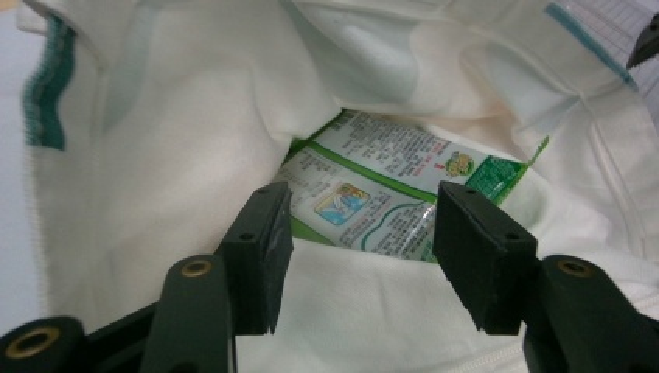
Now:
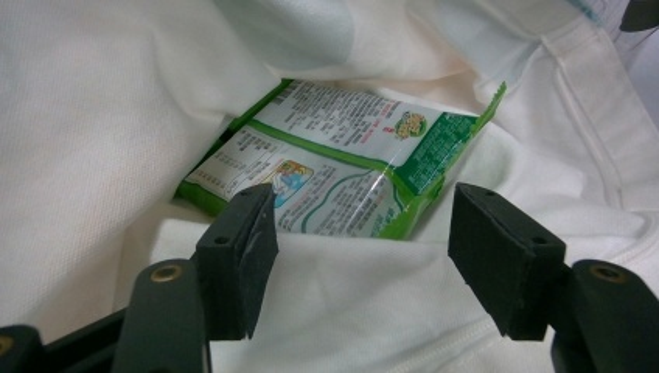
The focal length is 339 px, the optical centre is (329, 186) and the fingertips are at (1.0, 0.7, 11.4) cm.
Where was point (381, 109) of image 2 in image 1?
[432, 146]
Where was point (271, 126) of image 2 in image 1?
[330, 150]
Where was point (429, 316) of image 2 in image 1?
[468, 334]
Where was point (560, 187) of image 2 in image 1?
[587, 231]
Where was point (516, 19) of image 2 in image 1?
[559, 76]
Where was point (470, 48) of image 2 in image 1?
[514, 97]
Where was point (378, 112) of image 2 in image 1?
[429, 149]
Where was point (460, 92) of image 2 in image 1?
[497, 132]
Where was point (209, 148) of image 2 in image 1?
[279, 165]
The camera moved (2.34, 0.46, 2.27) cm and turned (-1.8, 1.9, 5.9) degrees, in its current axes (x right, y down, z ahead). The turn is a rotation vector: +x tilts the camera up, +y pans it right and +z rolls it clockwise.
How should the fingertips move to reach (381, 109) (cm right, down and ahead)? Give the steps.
In image 1: (432, 146)
Lens distortion: small
With the camera's turn undone = (432, 146) rotated by (1.8, -1.9, -5.9) degrees = (415, 126)
Parallax in x = 415 - 381 = 34 px
Pixels from centre = 415 - 329 = 86 px
Depth = (focal length * move right - pixels from centre * move ahead) / parallax = (339 * 2.34 - 86 * 2.27) / 34 = (793.26 - 195.22) / 34 = 598.04 / 34 = 17.6 cm
Right of the camera = (x - centre x) * depth / focal length = (381 - 329) * 17.6 / 339 = 2.7 cm
Down from the camera = (y - centre y) * depth / focal length = (109 - 186) * 17.6 / 339 = -4.0 cm
Offset = (right, down, depth) - fingertips = (2.7, -4.0, 17.6) - (1.0, 0.7, 11.4) = (1.7, -4.7, 6.2) cm
Is that point where the fingertips would close? no
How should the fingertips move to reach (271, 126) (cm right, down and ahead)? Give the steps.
In image 1: (330, 150)
Lens distortion: small
With the camera's turn undone = (330, 150) rotated by (1.8, -1.9, -5.9) degrees = (314, 140)
Parallax in x = 314 - 271 = 43 px
Pixels from centre = 314 - 329 = -15 px
Depth = (focal length * move right - pixels from centre * move ahead) / parallax = (339 * 2.34 - (-15) * 2.27) / 43 = (793.26 - (-34.05)) / 43 = 827.31 / 43 = 19.2 cm
Right of the camera = (x - centre x) * depth / focal length = (271 - 329) * 19.2 / 339 = -3.3 cm
Down from the camera = (y - centre y) * depth / focal length = (126 - 186) * 19.2 / 339 = -3.4 cm
Offset = (right, down, depth) - fingertips = (-3.3, -3.4, 19.2) - (1.0, 0.7, 11.4) = (-4.3, -4.1, 7.8) cm
Is that point where the fingertips would close? no
